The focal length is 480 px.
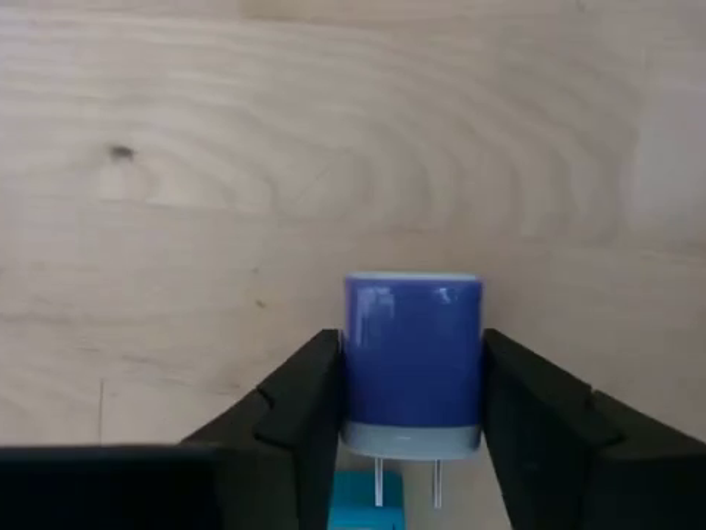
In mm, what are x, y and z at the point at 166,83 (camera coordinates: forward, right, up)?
(124, -48, 47)

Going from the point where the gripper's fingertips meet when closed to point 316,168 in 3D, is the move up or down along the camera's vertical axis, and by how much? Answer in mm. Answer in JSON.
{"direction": "up", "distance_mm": 43}

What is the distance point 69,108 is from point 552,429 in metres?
0.136

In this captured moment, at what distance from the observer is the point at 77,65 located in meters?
0.126

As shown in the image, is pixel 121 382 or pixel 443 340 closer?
pixel 443 340

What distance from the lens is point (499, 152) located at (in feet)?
0.382

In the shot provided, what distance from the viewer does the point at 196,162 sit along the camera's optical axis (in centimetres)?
12.4

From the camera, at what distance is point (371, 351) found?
97 mm

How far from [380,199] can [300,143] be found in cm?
2.5

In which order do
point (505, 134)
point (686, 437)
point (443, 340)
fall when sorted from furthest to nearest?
point (505, 134) > point (443, 340) > point (686, 437)

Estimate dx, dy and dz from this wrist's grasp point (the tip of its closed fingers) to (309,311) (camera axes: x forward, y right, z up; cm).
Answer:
(1.4, -2.4, 0.7)

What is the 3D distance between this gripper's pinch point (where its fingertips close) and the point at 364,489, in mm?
39

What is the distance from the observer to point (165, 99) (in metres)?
0.124

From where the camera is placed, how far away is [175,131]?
0.124m

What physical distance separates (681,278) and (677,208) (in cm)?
1.7

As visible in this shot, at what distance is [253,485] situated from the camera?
0.149ft

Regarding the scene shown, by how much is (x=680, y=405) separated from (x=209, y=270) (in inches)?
4.85

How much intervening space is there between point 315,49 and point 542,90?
0.057 m

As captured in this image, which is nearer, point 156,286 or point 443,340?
point 443,340

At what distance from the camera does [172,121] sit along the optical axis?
0.124m

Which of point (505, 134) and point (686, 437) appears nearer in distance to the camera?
point (686, 437)

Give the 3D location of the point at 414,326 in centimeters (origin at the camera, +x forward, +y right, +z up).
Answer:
(9.6, 1.2, -1.2)

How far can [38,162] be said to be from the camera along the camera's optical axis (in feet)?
0.422

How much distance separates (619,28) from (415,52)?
0.049m

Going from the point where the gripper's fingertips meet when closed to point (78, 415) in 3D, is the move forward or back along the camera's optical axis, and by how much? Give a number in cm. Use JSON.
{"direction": "forward", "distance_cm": 2.2}

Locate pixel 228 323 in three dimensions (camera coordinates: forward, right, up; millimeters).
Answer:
(126, -33, -15)

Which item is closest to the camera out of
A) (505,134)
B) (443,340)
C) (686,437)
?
(686,437)
